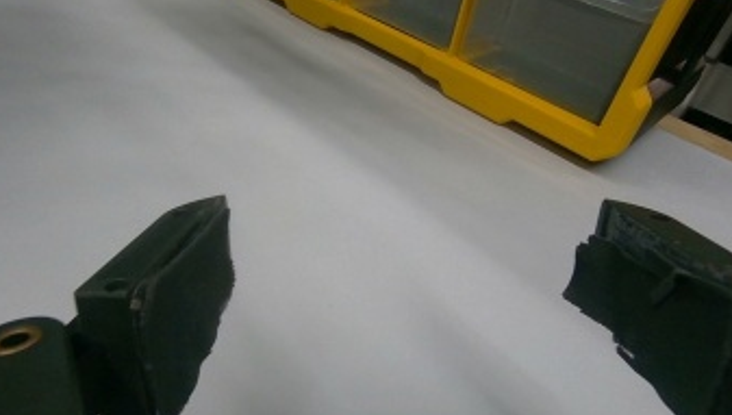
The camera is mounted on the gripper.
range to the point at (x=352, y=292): 19.8 cm
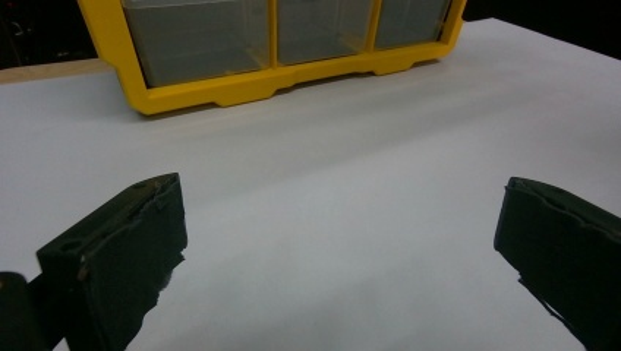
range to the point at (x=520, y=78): 41.1 cm
